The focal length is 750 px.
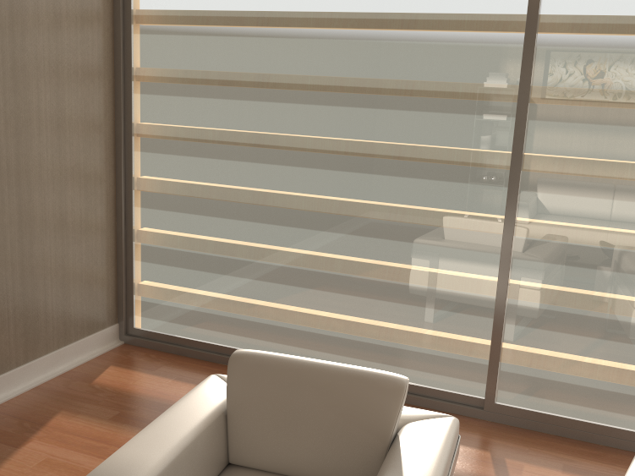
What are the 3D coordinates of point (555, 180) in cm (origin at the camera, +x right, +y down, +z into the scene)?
(107, -26, 338)

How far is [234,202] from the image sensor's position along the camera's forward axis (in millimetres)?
4061

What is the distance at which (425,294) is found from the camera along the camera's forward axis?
3.74 m

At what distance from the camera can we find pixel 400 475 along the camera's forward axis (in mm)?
2006

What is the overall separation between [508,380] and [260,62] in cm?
201

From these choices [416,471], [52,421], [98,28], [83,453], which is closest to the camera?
[416,471]

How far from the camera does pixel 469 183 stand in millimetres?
3558

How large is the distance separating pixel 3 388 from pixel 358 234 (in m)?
1.92

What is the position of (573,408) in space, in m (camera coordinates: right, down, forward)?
(1.21, 0.80, 3.53)

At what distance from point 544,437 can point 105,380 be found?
7.35 feet

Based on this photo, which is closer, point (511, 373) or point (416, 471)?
point (416, 471)

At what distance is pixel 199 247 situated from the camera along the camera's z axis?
420 centimetres

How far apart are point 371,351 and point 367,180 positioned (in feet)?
2.92

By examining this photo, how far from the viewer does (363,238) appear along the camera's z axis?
3.81 metres

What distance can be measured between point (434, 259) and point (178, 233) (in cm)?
147

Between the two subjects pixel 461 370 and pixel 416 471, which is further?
pixel 461 370

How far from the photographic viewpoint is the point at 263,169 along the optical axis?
396 cm

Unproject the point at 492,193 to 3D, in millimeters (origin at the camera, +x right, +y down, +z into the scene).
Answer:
(818, -209, 3525)

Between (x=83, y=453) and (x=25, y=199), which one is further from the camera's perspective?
(x=25, y=199)

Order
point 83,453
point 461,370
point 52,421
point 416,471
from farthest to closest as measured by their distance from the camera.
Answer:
point 461,370, point 52,421, point 83,453, point 416,471

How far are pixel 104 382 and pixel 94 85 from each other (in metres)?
1.58

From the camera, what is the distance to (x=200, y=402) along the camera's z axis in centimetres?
239

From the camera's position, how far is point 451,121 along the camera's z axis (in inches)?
139
